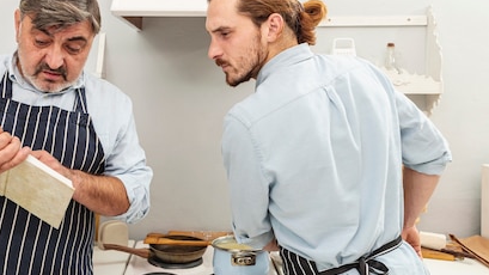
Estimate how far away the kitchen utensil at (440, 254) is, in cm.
197.7
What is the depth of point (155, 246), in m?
1.93
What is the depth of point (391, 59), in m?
2.17
